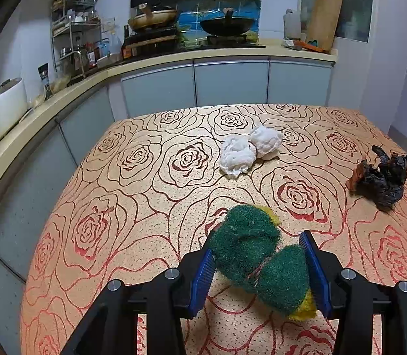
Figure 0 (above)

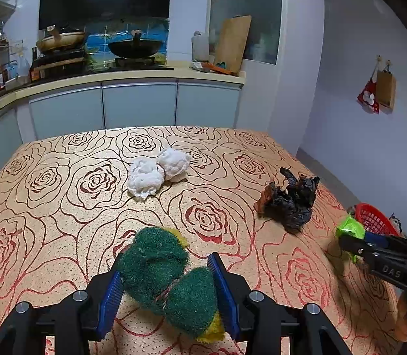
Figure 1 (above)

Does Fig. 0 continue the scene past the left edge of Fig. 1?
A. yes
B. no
A
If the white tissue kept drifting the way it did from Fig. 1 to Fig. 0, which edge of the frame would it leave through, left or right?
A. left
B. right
B
